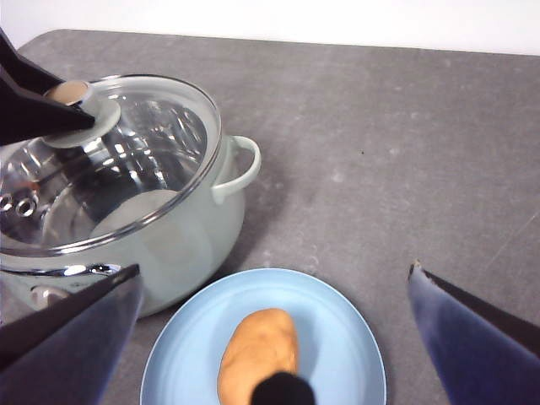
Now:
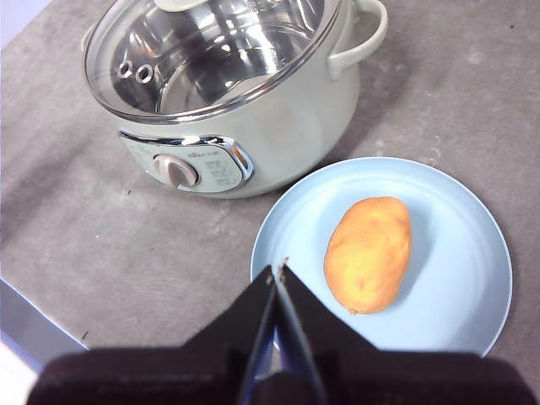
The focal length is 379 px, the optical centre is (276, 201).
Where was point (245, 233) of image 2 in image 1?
[135, 358]
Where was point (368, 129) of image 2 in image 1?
[255, 241]
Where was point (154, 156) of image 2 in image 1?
[32, 288]
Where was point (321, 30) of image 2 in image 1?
[204, 166]
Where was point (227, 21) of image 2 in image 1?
[116, 145]
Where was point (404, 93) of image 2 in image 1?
[284, 207]
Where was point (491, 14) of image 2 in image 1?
[346, 143]
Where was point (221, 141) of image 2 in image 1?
[107, 269]
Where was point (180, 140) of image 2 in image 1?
[61, 271]
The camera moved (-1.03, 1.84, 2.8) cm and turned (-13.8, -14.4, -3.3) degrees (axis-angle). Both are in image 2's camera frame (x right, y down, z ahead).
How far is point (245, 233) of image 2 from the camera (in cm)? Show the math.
In image 1: (135, 358)
Lens distortion: small
Corrected for the turn = (135, 358) rotated by (13.8, 14.4, 3.3) degrees = (237, 248)
Shift in y = 248 - 233 = 15 px
Pixels from centre = 248 - 201 = 47 px
Depth = (focal length * move down - pixels from centre * move ahead) / shift = (379 * 1.84 - 47 * 2.8) / 15 = (697.36 - 131.6) / 15 = 565.76 / 15 = 37.7 cm
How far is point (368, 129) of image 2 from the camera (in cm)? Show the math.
In image 1: (255, 241)
Lens distortion: small
Corrected for the turn = (255, 241) rotated by (13.8, 14.4, 3.3) degrees = (352, 150)
Shift in y = 150 - 129 = 21 px
Pixels from centre = 150 - 201 = -51 px
Depth = (focal length * move down - pixels from centre * move ahead) / shift = (379 * 1.84 - (-51) * 2.8) / 21 = (697.36 - (-142.8)) / 21 = 840.16 / 21 = 40.0 cm
